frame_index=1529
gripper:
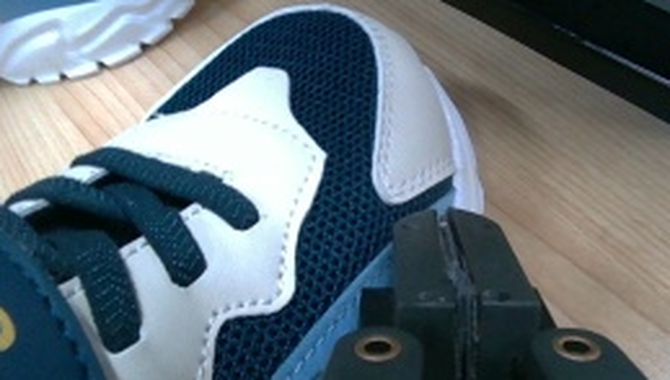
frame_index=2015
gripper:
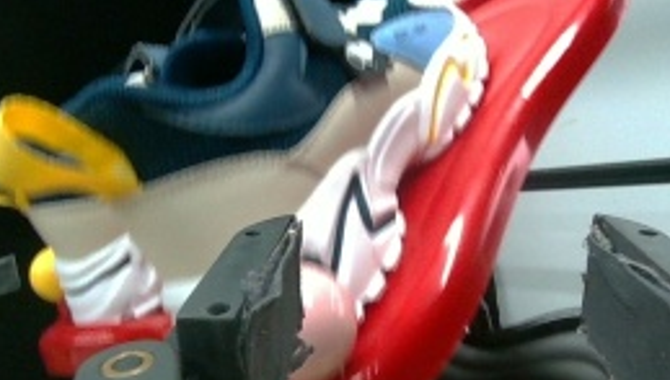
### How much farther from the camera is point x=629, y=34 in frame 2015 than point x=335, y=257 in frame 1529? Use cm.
133.7 cm

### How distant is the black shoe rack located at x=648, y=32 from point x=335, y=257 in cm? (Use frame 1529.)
12.0 cm

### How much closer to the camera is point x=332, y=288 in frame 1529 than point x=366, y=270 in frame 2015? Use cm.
8.8 cm

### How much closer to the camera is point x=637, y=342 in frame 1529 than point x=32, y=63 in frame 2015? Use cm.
105.1 cm

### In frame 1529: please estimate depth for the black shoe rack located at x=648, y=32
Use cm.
15.0 cm

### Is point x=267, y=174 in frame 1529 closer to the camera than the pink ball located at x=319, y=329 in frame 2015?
Yes

